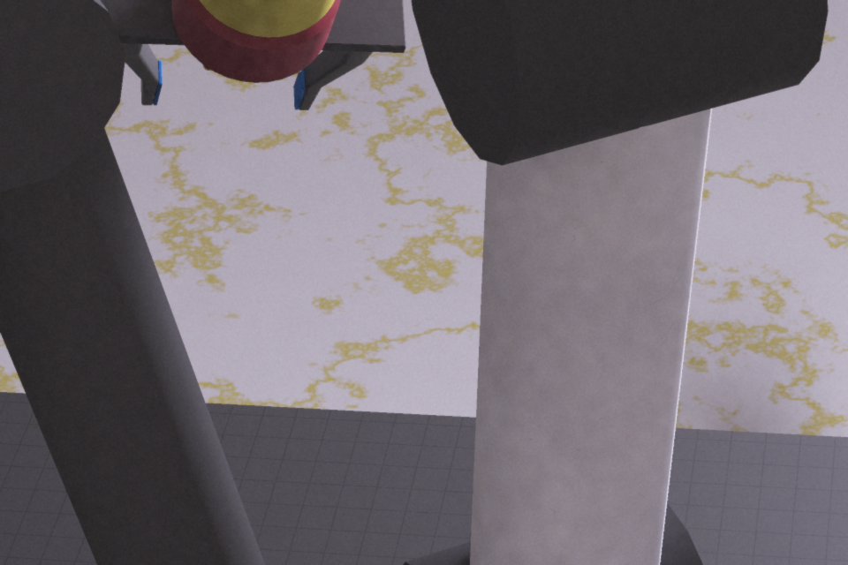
point (x=490, y=527) ↔ point (x=321, y=121) distance (cm): 235.0
point (x=242, y=217) vs point (x=341, y=6) nearer: point (x=341, y=6)
point (x=180, y=4)–point (x=341, y=6) distance (cm): 7.2
point (x=490, y=527) distance from lens (cm): 94.1
